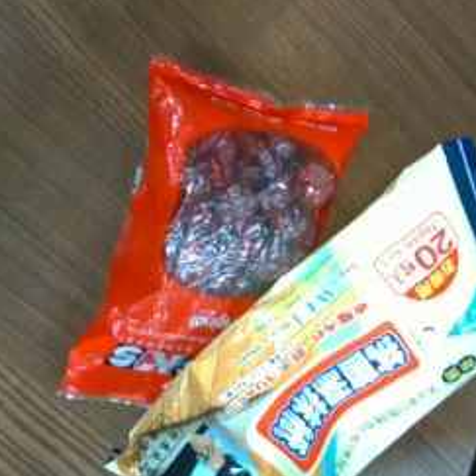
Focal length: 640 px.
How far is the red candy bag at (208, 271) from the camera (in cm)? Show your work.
Real size ≈ 12.9 cm
Edge pixels: (181, 369), (259, 94)
Apparent size = sqrt((259 - 181)^2 + (369 - 94)^2) = 286 px
Distance from the camera = focal length * real size / apparent size = 640 * 12.9 / 286 = 28.9 cm
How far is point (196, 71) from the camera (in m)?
0.30
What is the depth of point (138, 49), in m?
0.29
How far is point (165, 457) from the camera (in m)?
0.27
